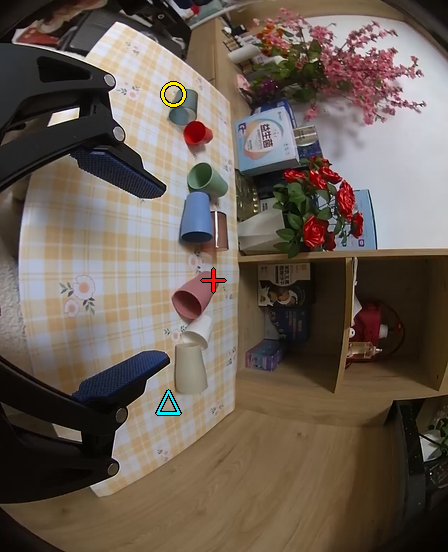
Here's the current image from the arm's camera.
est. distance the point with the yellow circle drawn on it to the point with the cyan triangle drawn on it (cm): 79.4
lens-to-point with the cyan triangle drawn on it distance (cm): 41.8
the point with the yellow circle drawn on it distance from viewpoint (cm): 42.8
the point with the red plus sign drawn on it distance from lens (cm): 48.3
